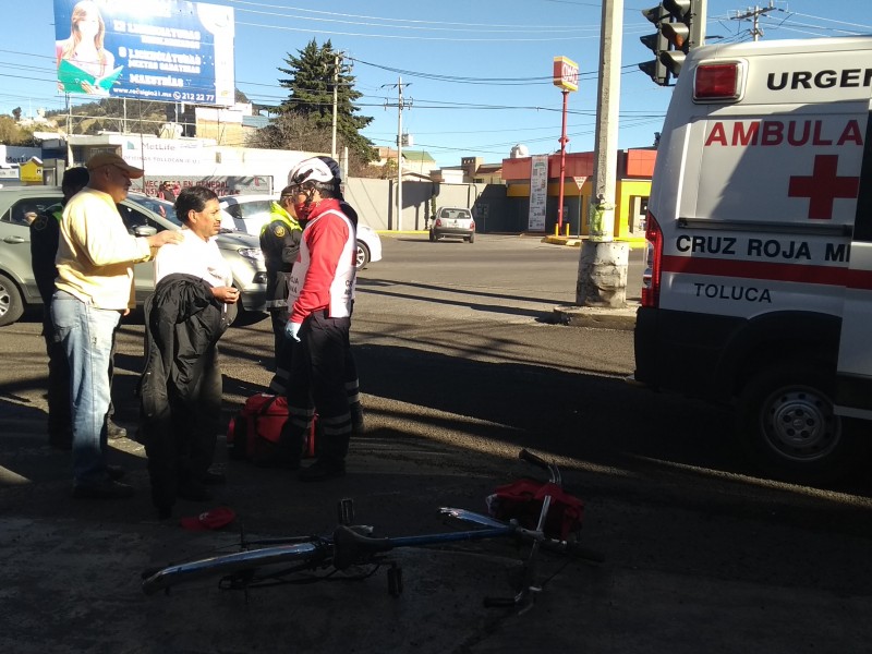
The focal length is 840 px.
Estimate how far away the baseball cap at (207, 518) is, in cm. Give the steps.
Edges: (183, 527), (234, 512)
Physical size ~ 27.2 cm
Size in the image = sqrt((234 - 183)**2 + (527 - 512)**2) = 53 px
Distance = focal length * physical size / size in the image = 840 * 27.2 / 53 = 431.1 cm
